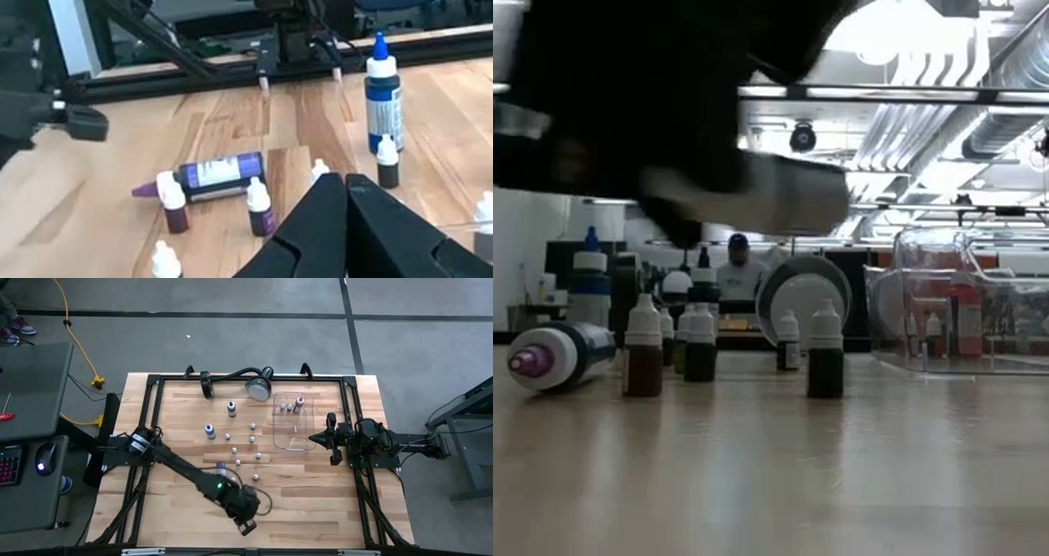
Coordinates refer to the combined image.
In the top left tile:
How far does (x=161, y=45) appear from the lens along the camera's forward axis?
756 millimetres

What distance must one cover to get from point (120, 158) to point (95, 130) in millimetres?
195

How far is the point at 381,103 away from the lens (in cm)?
48.1

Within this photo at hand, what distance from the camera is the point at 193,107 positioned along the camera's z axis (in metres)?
0.72

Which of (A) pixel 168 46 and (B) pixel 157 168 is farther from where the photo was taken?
(A) pixel 168 46

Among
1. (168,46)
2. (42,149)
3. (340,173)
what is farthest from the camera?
(168,46)

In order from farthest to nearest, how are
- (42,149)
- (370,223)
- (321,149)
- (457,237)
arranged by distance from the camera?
1. (42,149)
2. (321,149)
3. (457,237)
4. (370,223)

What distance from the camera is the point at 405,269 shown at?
0.07m

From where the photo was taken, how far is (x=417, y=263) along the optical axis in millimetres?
67

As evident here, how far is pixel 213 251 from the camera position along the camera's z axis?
41.3cm

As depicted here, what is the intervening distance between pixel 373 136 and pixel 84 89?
490 mm

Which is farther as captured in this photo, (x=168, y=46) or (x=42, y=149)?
(x=168, y=46)

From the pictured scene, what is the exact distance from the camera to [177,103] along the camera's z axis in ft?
2.46

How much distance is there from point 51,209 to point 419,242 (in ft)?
1.63

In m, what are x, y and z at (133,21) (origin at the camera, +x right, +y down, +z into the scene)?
(-0.156, -0.166, 0.734)

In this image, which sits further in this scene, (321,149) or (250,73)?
(250,73)

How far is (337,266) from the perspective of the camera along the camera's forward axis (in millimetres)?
68

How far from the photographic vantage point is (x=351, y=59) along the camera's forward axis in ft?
2.50

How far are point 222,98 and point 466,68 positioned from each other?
35.0cm

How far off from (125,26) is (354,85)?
33.4 cm

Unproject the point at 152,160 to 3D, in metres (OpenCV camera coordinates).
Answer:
(-0.102, 0.022, 0.586)

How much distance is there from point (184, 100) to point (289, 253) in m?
0.69

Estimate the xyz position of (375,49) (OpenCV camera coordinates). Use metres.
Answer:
(0.123, -0.085, 0.478)
